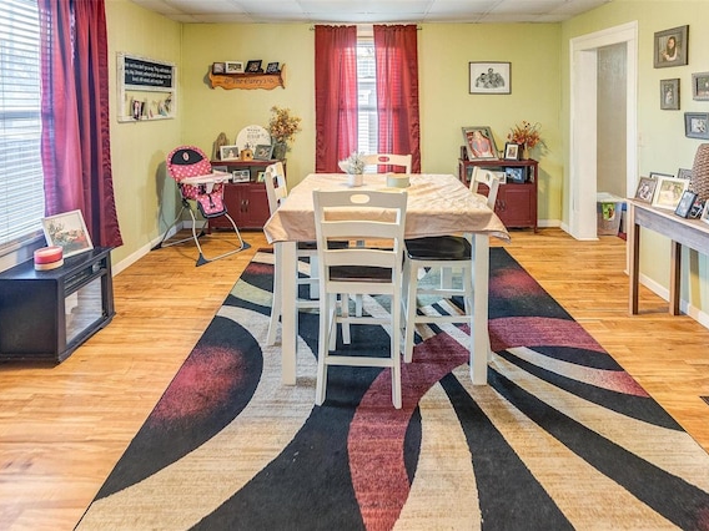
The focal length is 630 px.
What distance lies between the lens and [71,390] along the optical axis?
119 inches

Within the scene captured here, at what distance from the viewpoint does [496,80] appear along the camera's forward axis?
22.8 ft

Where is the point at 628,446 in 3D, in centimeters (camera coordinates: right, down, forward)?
(105, 70, 241)

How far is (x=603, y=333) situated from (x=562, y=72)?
13.6 feet

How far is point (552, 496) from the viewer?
2.11m

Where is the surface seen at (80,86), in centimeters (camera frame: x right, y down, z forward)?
(-182, -119, 427)

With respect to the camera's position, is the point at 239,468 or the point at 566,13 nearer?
the point at 239,468

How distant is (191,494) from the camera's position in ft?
7.10

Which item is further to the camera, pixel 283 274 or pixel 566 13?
pixel 566 13

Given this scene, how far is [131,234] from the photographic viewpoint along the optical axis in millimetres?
5647

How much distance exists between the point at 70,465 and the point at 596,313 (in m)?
3.13

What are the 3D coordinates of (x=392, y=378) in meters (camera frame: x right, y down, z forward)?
(0.17, 0.51, 2.84)

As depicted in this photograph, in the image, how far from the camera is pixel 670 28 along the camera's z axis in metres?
4.22

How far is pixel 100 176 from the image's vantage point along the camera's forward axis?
15.1 ft

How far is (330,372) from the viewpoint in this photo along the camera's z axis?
10.5 ft

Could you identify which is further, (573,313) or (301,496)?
(573,313)

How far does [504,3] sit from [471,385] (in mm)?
4128

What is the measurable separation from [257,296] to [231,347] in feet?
3.27

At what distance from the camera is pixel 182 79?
7.04 meters

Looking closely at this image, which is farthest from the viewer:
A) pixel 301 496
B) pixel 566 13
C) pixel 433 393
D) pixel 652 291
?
pixel 566 13

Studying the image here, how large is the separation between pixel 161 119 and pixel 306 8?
1.79 m

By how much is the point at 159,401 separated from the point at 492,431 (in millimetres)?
1477

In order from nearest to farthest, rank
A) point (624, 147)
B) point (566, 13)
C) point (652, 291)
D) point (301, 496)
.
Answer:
point (301, 496), point (652, 291), point (566, 13), point (624, 147)
